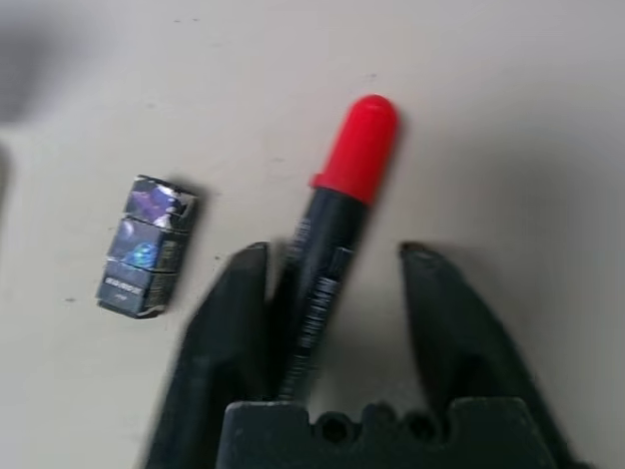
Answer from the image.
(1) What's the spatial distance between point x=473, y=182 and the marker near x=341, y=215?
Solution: around 4 cm
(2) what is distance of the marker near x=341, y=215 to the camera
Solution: around 12 cm
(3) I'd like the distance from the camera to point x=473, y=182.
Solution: around 12 cm
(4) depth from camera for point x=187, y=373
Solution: around 8 cm
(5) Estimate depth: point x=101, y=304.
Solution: around 12 cm
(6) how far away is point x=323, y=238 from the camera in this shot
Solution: around 12 cm
